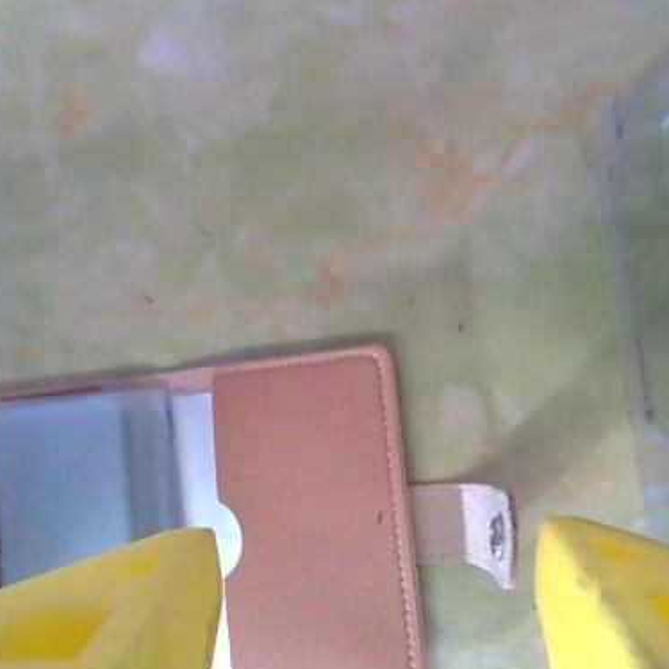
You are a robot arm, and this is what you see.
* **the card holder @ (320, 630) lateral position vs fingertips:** Left by 0.6 in
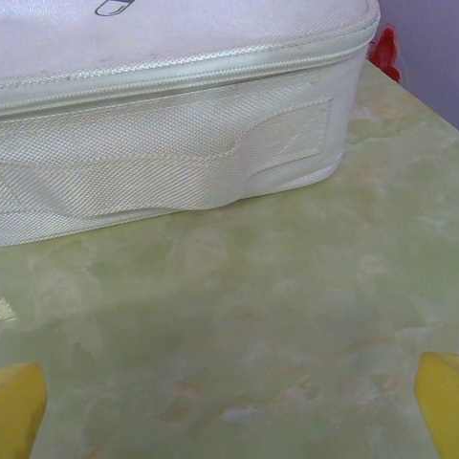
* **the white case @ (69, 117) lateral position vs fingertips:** Left by 2.6 in
